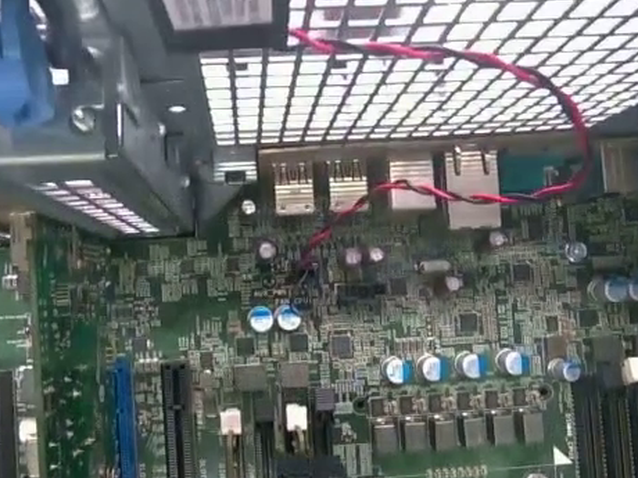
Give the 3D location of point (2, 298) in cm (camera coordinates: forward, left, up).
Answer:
(18.0, 11.0, -2.1)

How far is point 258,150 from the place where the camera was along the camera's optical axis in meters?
0.16

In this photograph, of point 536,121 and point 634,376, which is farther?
point 634,376

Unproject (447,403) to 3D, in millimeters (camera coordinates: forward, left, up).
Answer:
(195, -45, -58)

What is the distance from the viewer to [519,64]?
0.374ft

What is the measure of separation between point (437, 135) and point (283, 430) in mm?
106

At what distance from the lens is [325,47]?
0.314ft

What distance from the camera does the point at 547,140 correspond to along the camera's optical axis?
177mm

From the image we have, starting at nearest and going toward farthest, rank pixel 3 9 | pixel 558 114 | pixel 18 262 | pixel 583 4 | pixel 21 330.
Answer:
1. pixel 3 9
2. pixel 583 4
3. pixel 18 262
4. pixel 558 114
5. pixel 21 330

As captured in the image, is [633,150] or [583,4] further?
[633,150]

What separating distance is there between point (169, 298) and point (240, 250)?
3.0cm

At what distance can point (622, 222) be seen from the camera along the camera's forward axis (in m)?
0.21

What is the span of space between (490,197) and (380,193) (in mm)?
33

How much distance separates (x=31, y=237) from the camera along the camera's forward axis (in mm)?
118

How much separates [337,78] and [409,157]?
0.06 meters

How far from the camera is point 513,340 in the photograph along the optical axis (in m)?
0.20

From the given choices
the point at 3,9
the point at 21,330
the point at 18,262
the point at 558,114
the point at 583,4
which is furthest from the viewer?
the point at 21,330

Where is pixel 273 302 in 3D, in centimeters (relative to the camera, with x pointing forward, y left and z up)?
(19.1, 1.6, -2.2)

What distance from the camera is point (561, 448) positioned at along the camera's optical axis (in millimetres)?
199

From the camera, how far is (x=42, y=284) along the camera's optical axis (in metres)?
0.12

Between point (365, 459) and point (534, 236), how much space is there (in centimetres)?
10.1

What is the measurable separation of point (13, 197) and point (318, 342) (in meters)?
0.12

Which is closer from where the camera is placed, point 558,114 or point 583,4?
point 583,4
